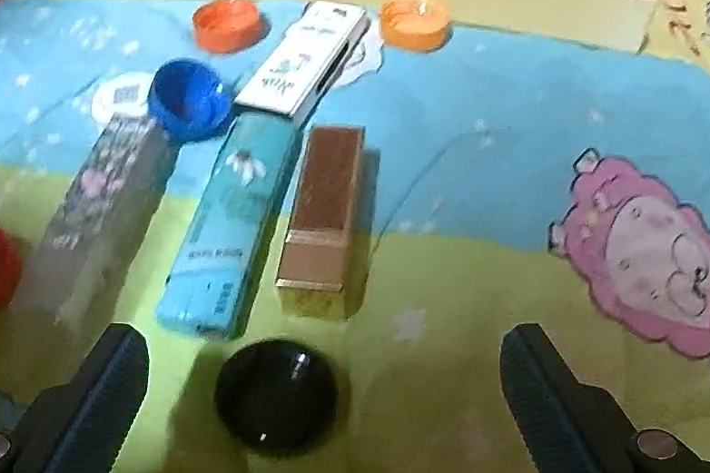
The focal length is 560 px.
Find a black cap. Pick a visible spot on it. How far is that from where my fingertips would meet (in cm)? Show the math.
Where the fingertips would meet: at (332, 336), depth ~ 12.9 cm
Black cap: at (277, 399), depth ~ 12.6 cm
Ahead = object depth - fingertip depth = 12.6 - 12.9 = -0.3 cm
Right of the fingertips ~ -1.3 cm
Down from the fingertips ~ 1.5 cm
Total distance = sqrt(ahead**2 + right**2 + down**2) = sqrt((-0.3)**2 + (-1.3)**2 + 1.5**2) = 2.0 cm
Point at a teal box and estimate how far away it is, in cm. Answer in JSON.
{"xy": [228, 227], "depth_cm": 16.2}
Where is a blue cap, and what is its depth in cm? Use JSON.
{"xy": [186, 98], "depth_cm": 20.2}
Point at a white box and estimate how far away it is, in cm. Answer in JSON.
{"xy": [302, 55], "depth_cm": 21.7}
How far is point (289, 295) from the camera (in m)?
0.148
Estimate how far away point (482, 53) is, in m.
0.234
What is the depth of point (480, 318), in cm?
15.2
